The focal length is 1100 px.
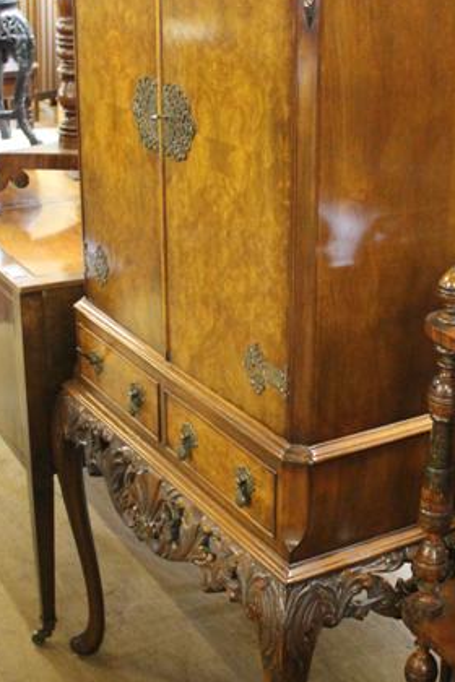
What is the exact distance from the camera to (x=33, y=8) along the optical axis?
6.18m

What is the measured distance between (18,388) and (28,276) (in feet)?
0.81

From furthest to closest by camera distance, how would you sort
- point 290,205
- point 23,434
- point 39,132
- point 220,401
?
point 39,132 → point 23,434 → point 220,401 → point 290,205

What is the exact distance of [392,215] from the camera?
152 centimetres

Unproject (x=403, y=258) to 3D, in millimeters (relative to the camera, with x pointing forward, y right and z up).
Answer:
(1555, 250, 116)

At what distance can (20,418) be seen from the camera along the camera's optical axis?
2351 mm

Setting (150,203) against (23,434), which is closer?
(150,203)

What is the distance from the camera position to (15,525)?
303 cm

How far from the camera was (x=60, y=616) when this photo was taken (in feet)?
8.64

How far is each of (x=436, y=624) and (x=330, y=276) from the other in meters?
0.53

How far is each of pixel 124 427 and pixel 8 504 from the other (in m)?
1.21

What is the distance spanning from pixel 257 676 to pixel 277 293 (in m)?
1.18

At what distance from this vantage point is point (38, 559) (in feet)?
7.95

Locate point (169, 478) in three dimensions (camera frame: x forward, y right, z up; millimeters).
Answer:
(1902, -100, -238)

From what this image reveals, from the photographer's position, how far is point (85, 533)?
2.38 metres

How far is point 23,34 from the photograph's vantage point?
10.5 feet

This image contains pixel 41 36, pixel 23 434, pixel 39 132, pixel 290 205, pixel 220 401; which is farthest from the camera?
pixel 41 36

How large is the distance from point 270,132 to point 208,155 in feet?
0.60

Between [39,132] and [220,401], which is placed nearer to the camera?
[220,401]

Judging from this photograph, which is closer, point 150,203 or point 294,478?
point 294,478

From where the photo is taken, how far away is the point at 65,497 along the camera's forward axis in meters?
2.35

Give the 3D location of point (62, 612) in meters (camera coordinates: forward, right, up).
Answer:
(2.65, -0.40, -0.66)

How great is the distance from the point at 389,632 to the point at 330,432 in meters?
1.14
